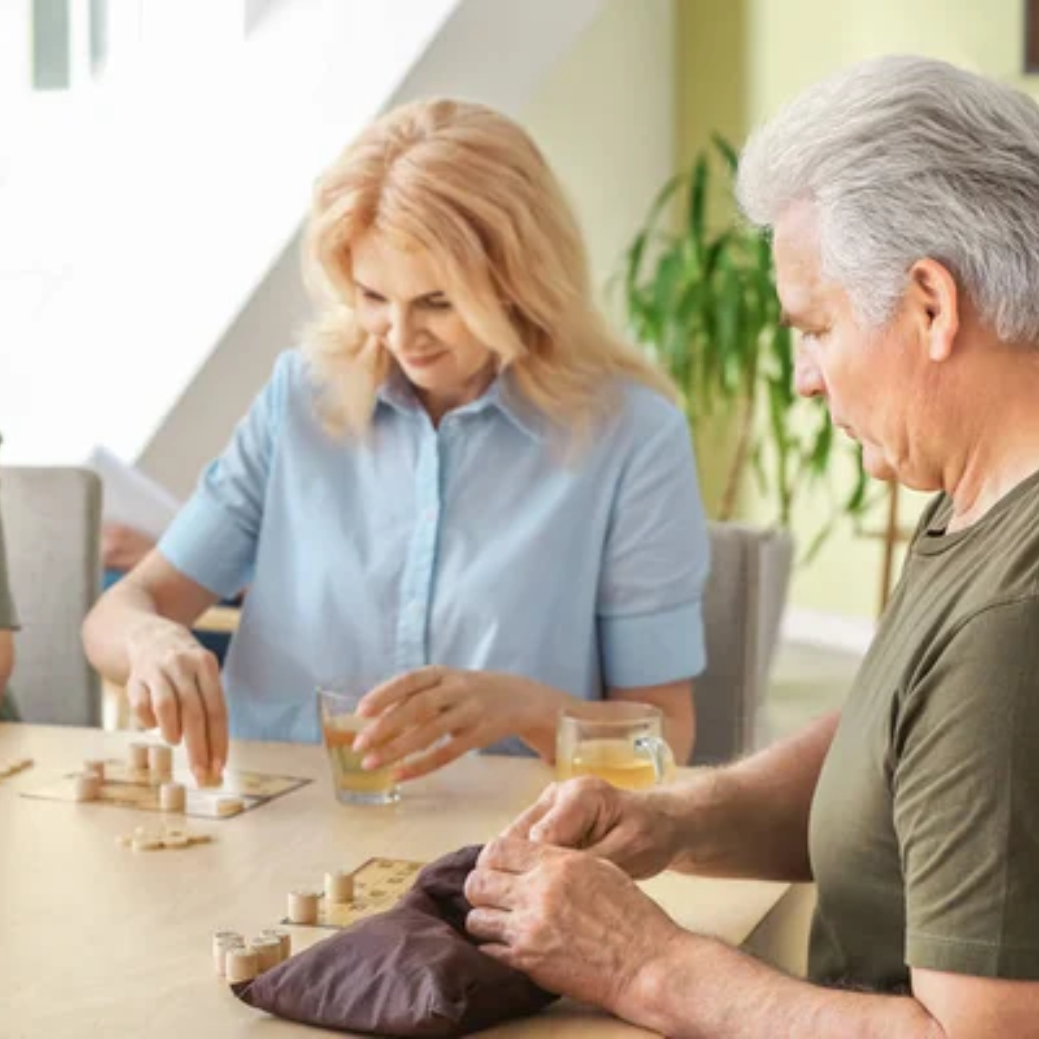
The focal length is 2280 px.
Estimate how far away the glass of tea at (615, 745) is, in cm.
204.3
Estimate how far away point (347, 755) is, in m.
2.12
